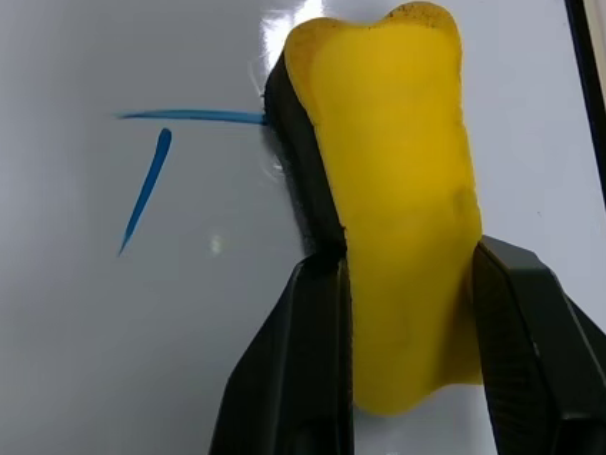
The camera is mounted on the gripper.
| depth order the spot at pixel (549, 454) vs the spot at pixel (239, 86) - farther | The spot at pixel (239, 86) |
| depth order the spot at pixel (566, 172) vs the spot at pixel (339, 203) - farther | The spot at pixel (566, 172) |
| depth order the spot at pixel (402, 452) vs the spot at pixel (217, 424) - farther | The spot at pixel (402, 452) |
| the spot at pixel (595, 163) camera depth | 13.1 cm |
